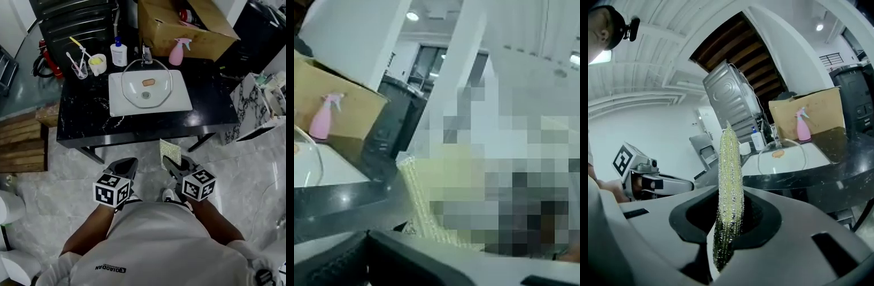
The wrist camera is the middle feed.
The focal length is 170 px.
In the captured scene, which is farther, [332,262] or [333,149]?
[333,149]

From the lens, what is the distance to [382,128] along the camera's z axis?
4.961ft

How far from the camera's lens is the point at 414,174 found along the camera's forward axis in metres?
0.193

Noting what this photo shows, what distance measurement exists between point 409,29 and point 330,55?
5390 millimetres

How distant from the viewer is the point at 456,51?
1.804m

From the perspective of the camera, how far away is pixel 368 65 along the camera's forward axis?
109.8 centimetres

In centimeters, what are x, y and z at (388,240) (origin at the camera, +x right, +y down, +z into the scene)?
(-2.3, 5.4, 8.6)

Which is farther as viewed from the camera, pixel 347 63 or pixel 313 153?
pixel 347 63

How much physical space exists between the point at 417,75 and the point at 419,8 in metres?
2.408

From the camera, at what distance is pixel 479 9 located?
68.62 inches

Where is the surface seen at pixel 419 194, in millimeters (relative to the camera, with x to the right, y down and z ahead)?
(-16, 56, 187)

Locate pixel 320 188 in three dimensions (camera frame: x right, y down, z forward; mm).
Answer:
(-244, 105, 310)

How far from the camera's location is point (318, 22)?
1.443 m

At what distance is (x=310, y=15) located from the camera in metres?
1.559

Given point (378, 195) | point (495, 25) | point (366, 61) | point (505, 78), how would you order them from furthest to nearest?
point (505, 78) > point (495, 25) > point (366, 61) > point (378, 195)

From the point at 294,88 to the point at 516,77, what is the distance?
4.242 meters

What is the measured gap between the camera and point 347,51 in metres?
1.192

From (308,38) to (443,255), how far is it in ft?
7.989

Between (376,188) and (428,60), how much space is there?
6.846m

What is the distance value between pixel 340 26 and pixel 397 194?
5.352 feet

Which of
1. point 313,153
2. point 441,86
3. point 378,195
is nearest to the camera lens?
point 378,195

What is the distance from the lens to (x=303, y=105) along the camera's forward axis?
21.17 inches

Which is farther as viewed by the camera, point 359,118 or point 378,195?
point 359,118
